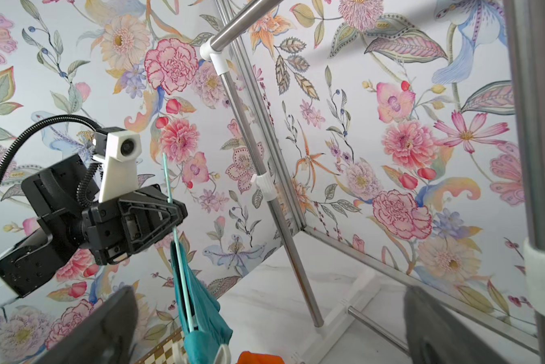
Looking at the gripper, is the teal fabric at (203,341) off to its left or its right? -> left
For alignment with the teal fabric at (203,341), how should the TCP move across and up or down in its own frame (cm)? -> left by 6.0 / down by 16.5
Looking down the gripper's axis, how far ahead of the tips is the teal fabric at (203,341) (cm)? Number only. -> 8.3
